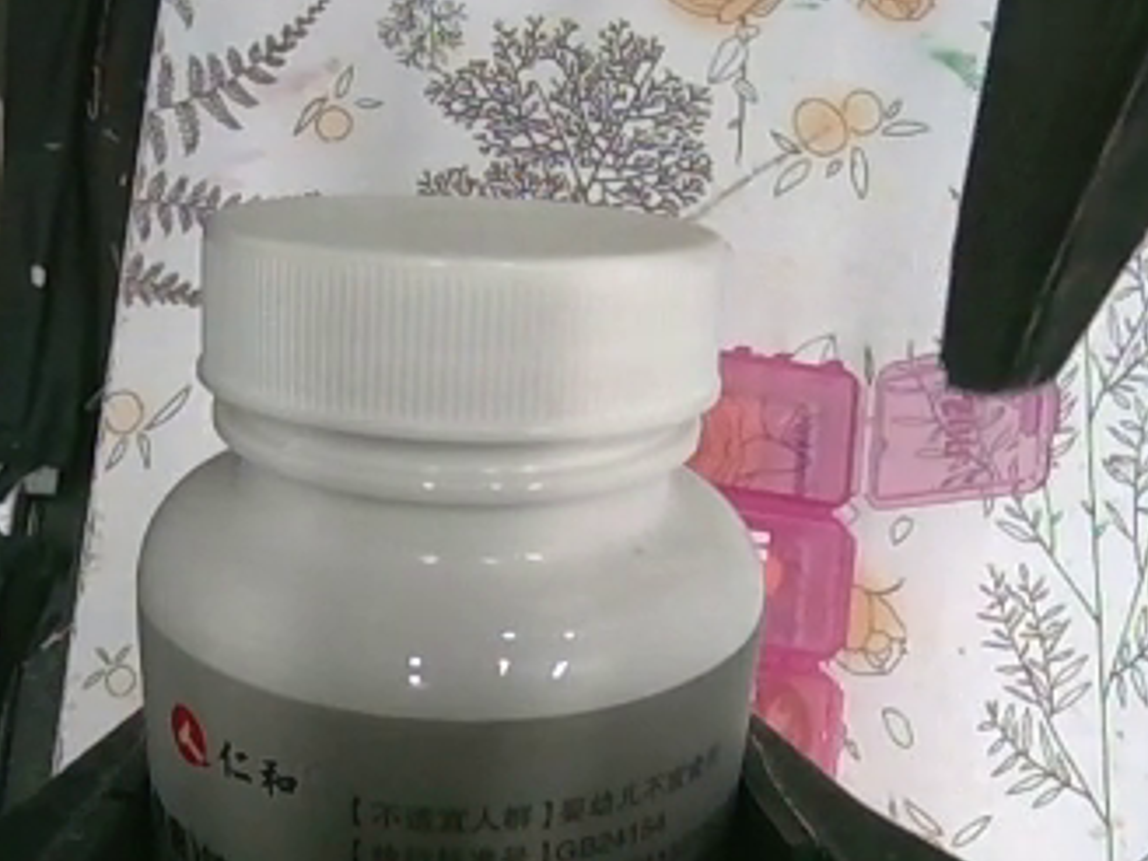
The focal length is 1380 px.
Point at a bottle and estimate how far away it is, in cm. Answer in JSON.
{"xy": [453, 607], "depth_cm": 9.2}
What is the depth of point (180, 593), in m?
0.099
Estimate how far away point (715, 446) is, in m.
0.263
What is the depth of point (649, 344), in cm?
9.1
